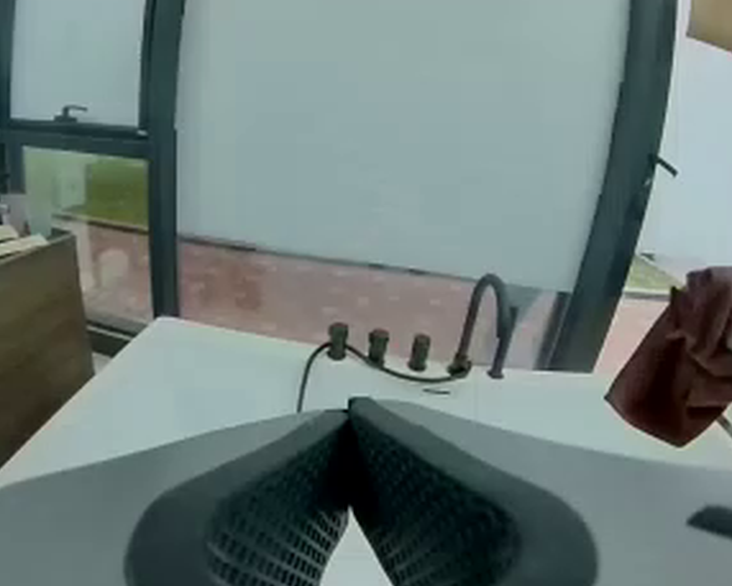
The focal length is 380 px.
the cloth at (684, 351) depth value: 25 centimeters.
the point at (52, 121) depth value: 108 centimeters.
the point at (541, 354) depth value: 145 centimeters.
the point at (270, 8) depth value: 95 centimeters.
the point at (321, 275) depth value: 132 centimeters.
